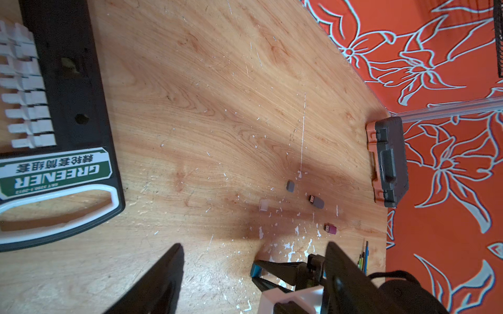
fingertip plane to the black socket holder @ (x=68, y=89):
10cm
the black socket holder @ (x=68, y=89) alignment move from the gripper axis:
left by 17cm, then up by 6cm
